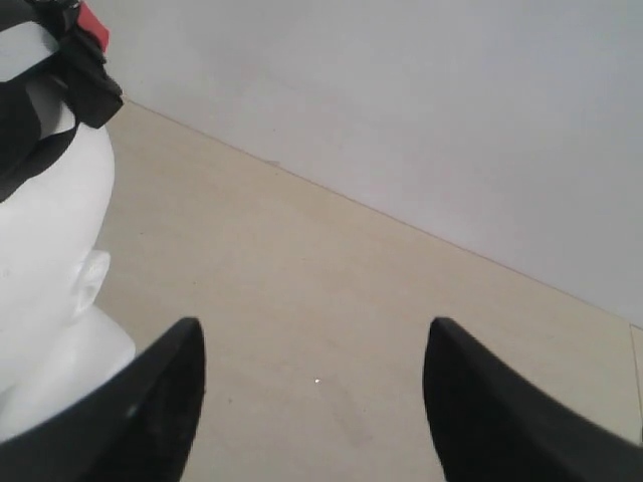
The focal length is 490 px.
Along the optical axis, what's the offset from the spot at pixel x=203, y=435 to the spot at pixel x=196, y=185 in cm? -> About 21.6 centimetres further away.
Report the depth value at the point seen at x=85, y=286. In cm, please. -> 29.9 centimetres.
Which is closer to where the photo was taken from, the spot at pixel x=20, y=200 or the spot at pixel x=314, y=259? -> The spot at pixel x=20, y=200 is nearer.
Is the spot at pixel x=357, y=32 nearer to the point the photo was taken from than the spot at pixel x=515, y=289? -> yes
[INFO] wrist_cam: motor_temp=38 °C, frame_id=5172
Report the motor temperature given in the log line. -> 38 °C
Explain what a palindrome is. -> A palindrome is a word or phrase that reads the same forwards and backwards.
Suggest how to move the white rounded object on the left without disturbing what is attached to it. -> Grip its lower part, clear of the straps
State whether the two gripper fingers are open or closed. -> Open
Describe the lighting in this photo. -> Soft and fairly even
